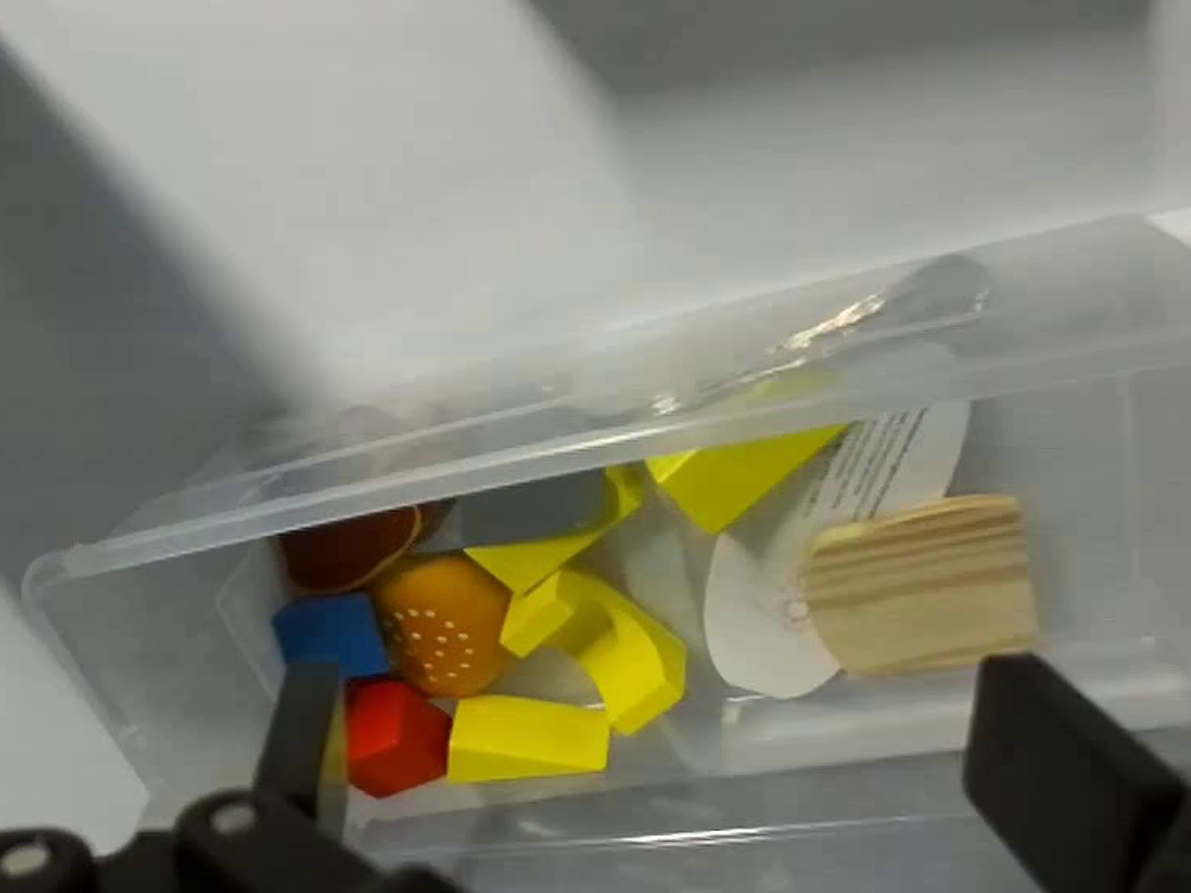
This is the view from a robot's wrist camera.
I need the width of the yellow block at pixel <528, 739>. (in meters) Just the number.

0.028

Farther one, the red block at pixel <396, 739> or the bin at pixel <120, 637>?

red block

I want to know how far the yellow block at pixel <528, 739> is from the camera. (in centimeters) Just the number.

41.9

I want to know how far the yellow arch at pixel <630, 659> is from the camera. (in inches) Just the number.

15.9

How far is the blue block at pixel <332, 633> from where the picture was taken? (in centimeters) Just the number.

40.5

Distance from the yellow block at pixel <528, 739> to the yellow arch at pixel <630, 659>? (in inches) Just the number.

1.9

